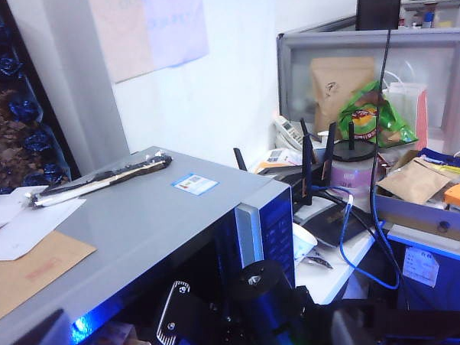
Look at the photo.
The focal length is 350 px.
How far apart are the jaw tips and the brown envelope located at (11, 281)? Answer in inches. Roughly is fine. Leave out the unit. 14
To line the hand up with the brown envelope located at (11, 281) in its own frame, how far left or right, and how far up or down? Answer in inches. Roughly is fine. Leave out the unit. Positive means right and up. -9, -8
